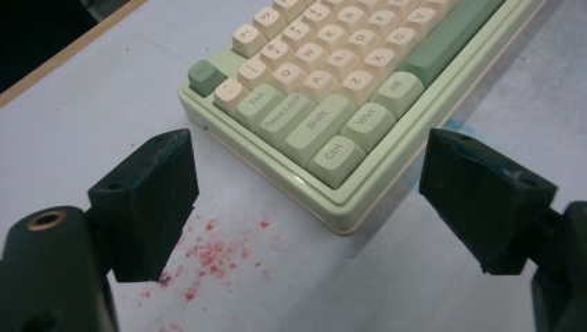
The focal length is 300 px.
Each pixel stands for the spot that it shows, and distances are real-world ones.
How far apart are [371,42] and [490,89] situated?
2.75 inches

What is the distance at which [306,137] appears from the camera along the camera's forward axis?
0.465 ft

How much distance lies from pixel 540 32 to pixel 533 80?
3.9 centimetres

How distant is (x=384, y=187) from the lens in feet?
0.460

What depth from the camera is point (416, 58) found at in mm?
151

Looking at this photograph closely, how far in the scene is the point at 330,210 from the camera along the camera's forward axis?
0.130 metres

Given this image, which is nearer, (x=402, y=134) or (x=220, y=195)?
(x=402, y=134)

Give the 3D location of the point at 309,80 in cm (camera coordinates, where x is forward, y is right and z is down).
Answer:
(16.2, 0.8, -4.6)

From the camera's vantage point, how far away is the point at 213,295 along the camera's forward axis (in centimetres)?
14.5

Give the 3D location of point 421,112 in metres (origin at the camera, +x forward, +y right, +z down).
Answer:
(0.142, 0.060, -0.026)

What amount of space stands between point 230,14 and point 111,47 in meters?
0.142

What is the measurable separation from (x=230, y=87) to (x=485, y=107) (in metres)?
0.138

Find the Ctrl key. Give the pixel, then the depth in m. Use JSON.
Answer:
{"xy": [335, 157], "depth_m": 0.133}

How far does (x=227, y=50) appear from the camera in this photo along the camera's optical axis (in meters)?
0.201

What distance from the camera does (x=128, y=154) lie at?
22.0 centimetres

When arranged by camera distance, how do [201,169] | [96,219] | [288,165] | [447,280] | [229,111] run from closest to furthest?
1. [96,219]
2. [447,280]
3. [288,165]
4. [229,111]
5. [201,169]

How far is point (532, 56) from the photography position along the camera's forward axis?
0.166 meters

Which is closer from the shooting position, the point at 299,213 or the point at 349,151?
the point at 349,151
